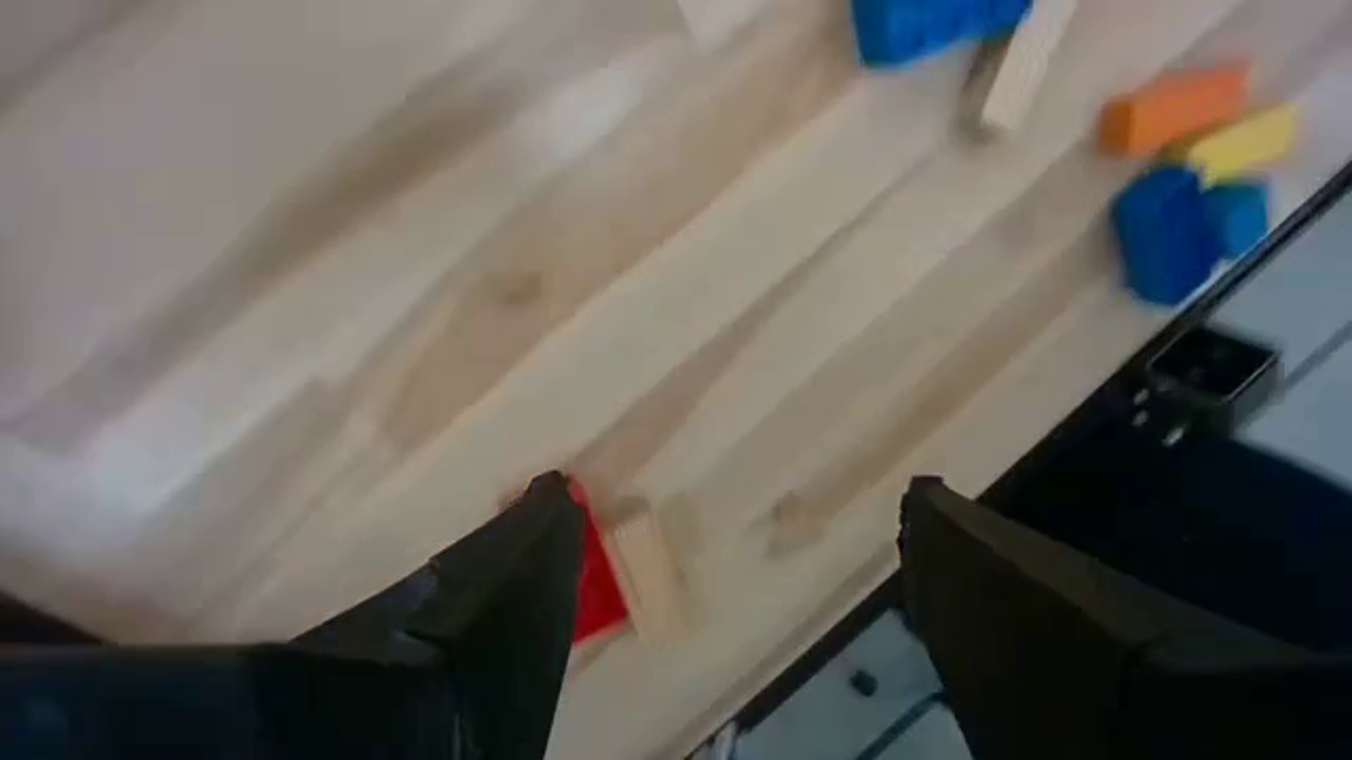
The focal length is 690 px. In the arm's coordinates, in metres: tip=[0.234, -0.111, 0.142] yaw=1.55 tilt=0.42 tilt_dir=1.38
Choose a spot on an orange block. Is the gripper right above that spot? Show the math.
Orange block: at (1190, 102)
Where the gripper would land: (533, 279)
Error right in the image ~ 0.300 m
Error up in the image ~ 0.053 m
Image right, in the arm's axes = (cos(yaw), sin(yaw)) = (cos(1.55), sin(1.55)) = (0.021, 1.000)
Image up, in the arm's axes = (-sin(yaw), cos(yaw)) = (-1.000, 0.021)
Move = error right * image right + error up * image up = 0.300 * (0.021, 1.000) + 0.053 * (-1.000, 0.021) = (-0.047, 0.301) m
Target = tip + move = (0.234, -0.111) + (-0.047, 0.301) = (0.187, 0.190) m
Distance to move = sqrt((-0.047)**2 + 0.301**2) = 0.305 m
Lined up (within 0.02 m)? 0.305 >= 0.02, so no
